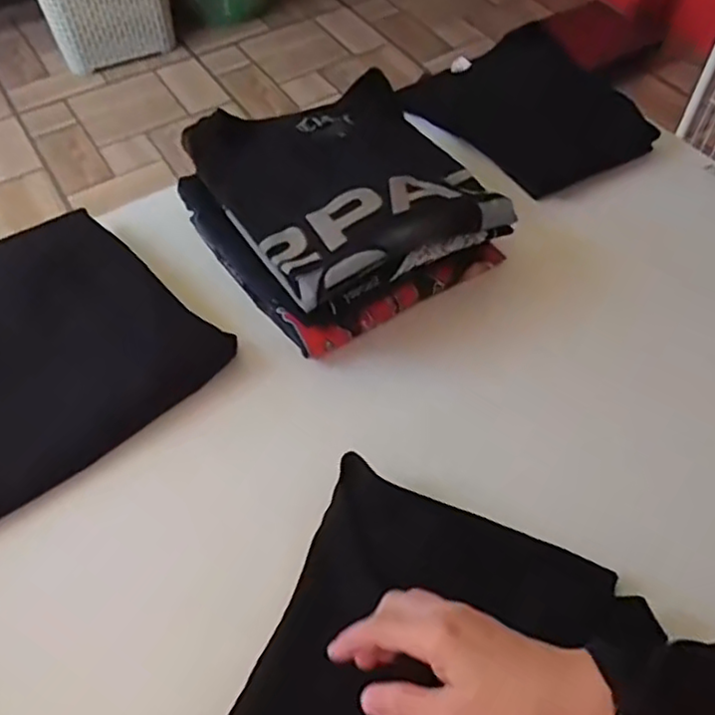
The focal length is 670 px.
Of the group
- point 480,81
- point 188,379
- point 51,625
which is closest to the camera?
point 51,625

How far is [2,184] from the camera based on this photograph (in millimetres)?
1895

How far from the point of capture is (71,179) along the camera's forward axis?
6.225ft

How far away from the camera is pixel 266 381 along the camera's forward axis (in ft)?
2.070

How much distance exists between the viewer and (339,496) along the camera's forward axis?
514mm

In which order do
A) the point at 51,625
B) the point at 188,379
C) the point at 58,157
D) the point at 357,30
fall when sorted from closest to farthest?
the point at 51,625
the point at 188,379
the point at 58,157
the point at 357,30

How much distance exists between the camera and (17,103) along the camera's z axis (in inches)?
83.26

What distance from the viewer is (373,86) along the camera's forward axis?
0.744 metres

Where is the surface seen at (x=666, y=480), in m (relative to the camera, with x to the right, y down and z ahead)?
(0.416, 0.166, 0.908)

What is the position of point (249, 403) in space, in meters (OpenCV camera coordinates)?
(-0.099, 0.042, 0.616)

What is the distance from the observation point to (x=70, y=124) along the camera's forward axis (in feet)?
6.644

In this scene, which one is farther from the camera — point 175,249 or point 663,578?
point 663,578

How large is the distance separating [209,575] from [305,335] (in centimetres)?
22.3

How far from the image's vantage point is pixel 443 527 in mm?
519

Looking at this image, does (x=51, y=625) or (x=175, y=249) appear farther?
(x=175, y=249)

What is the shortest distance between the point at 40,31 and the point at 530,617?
2605mm

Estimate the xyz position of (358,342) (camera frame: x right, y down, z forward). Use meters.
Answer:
(0.001, -0.015, 0.650)

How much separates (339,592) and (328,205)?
33.0 cm

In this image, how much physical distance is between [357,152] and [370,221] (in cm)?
10.5

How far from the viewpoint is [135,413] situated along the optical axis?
0.601 m

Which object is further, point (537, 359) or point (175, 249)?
point (537, 359)

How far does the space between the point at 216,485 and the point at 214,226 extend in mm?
275

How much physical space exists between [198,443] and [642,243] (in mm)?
538
